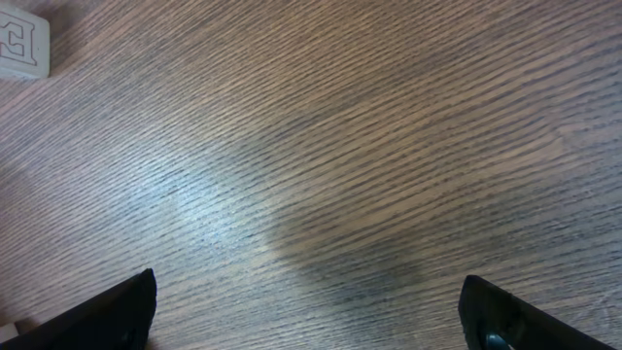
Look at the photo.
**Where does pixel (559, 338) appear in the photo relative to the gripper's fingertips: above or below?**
Below

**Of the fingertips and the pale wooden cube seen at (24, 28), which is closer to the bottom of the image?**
The fingertips

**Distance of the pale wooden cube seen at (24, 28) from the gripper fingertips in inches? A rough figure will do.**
About 7in

